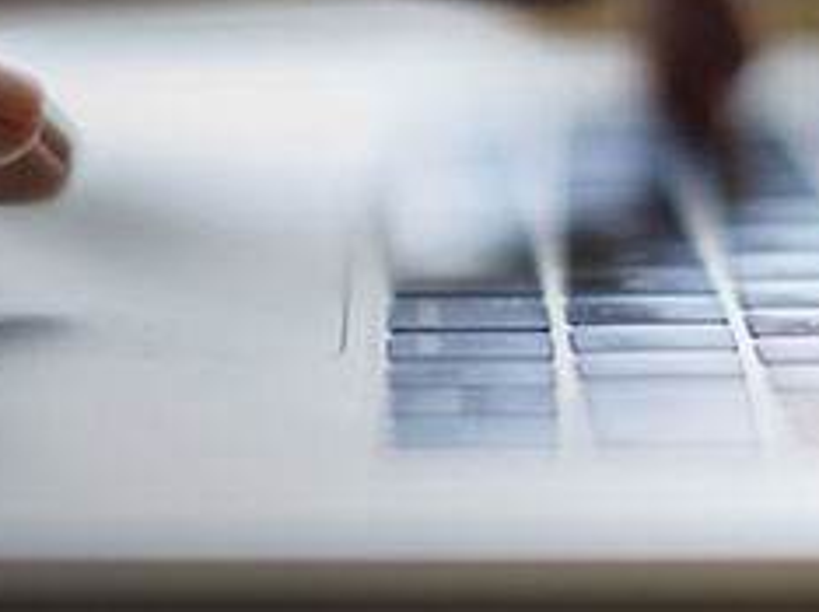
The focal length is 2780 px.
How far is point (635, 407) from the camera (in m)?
0.253
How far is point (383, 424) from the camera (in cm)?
25.1
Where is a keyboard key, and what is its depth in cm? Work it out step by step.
Position in the image: (470, 344)
Edge pixels: (390, 344), (551, 344)
Apparent size = 551 - 390 = 161 px
True size: about 1.6 cm
Distance = focal length * true size / apparent size = 2780 * 1.6 / 161 = 27.6 cm
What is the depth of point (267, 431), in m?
0.250
